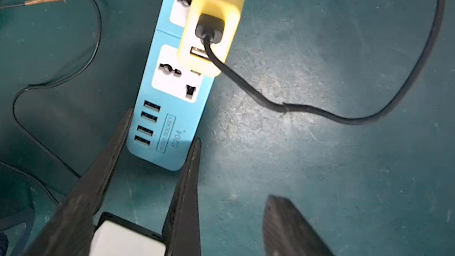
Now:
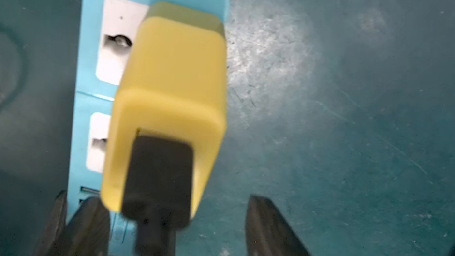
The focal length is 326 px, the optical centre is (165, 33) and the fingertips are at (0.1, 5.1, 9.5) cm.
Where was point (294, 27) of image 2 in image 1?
[287, 10]
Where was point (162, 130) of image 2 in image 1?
[211, 13]
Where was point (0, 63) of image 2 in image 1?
[105, 19]
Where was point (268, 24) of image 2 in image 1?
[271, 8]
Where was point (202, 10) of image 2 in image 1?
out of view
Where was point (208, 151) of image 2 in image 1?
[231, 23]
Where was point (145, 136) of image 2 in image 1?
[204, 13]
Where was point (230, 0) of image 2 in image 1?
out of view
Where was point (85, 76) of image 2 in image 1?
[163, 20]
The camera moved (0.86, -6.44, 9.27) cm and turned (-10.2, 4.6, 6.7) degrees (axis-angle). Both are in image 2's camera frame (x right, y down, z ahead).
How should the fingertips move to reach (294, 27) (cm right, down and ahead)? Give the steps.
Same point in image 1: (287, 10)
Lens distortion: small
With the camera's turn undone = (287, 10) rotated by (10.2, -4.6, -6.7) degrees = (254, -61)
Disparity in y = -61 - 27 = -88 px
Pixels from centre = -61 - 33 = -94 px
Depth = (focal length * move down - pixels from centre * move ahead) / disparity = (326 * (-6.44) - (-94) * 9.27) / (-88) = (-2099.44 - (-871.38)) / (-88) = -1228.06 / (-88) = 14.0 cm
Right of the camera = (x - centre x) * depth / focal length = (294 - 165) * 14.0 / 326 = 5.5 cm
Down from the camera = (y - centre y) * depth / focal length = (27 - 33) * 14.0 / 326 = -0.3 cm
Offset = (right, down, depth) - fingertips = (5.5, -0.3, 14.0) - (0.1, 5.1, 9.5) = (5.4, -5.4, 4.5) cm
Between the fingers? no
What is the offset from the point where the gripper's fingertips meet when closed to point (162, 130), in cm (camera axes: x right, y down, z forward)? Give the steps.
Same point in image 1: (211, 13)
Lens distortion: small
With the camera's turn undone = (211, 13) rotated by (10.2, -4.6, -6.7) degrees = (179, -50)
Disparity in y = -50 - 130 = -180 px
Pixels from centre = -50 - 33 = -83 px
Depth = (focal length * move down - pixels from centre * move ahead) / disparity = (326 * (-6.44) - (-83) * 9.27) / (-180) = (-2099.44 - (-769.41)) / (-180) = -1330.03 / (-180) = 7.4 cm
Right of the camera ≈ -0.1 cm
Down from the camera ≈ 2.0 cm
Offset = (right, down, depth) - fingertips = (-0.1, 2.0, 7.4) - (0.1, 5.1, 9.5) = (-0.2, -3.1, -2.1) cm
Between the fingers? no
